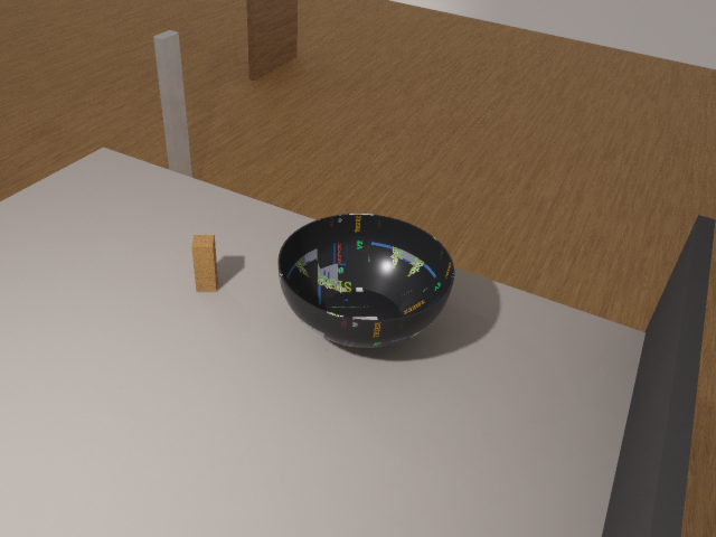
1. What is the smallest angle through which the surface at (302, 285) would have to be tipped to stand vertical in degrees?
43
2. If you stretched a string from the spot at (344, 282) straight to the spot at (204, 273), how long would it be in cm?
19.5
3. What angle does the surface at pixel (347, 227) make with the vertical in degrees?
9
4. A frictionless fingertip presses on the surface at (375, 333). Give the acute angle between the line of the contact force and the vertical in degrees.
79
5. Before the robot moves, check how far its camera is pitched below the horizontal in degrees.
37
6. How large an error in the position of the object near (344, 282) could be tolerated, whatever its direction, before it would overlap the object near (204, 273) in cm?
9.6
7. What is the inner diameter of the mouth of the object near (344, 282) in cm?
22.1
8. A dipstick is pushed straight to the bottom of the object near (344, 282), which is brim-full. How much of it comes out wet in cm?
9.2
